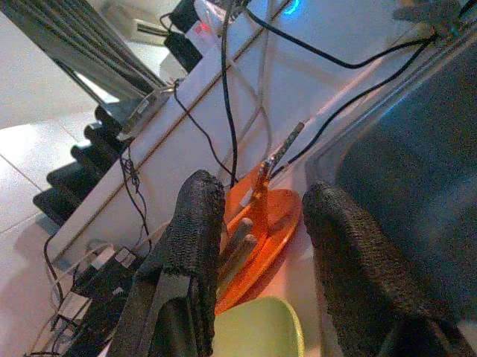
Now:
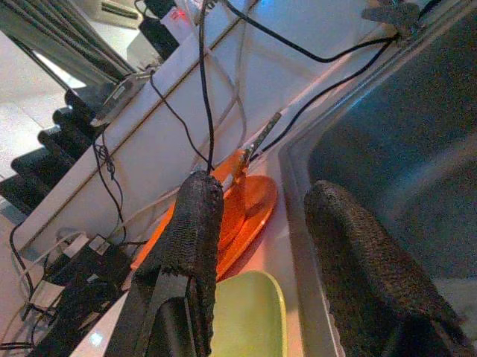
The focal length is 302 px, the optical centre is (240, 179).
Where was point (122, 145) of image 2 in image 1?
[148, 159]
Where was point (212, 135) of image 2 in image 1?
[235, 147]
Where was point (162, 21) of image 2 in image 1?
[186, 35]
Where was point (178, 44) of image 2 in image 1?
[201, 57]
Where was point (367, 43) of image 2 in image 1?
[401, 45]
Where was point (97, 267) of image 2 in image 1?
[122, 280]
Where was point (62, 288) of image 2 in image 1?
[89, 299]
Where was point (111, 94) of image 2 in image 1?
[136, 109]
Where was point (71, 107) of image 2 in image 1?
[100, 122]
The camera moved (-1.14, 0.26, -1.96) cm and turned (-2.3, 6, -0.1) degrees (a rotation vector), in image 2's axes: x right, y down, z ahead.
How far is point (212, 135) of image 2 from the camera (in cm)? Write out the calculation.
Same point in image 1: (235, 147)
Lens distortion: small
Corrected for the turn = (235, 147) rotated by (2.3, -6, 0.1) degrees = (203, 134)
Parallax in x = 203 - 212 = -9 px, too small to triangulate
Estimated depth ~ 48.3 cm
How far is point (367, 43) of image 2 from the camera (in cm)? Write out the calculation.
Same point in image 1: (401, 45)
Lens distortion: small
Corrected for the turn = (401, 45) rotated by (2.3, -6, 0.1) degrees = (365, 37)
Parallax in y = 37 - 43 = -6 px, too small to triangulate
Estimated depth ~ 44.9 cm
